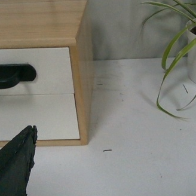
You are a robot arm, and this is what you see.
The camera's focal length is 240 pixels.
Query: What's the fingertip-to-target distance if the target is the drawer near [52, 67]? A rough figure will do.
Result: 26cm.
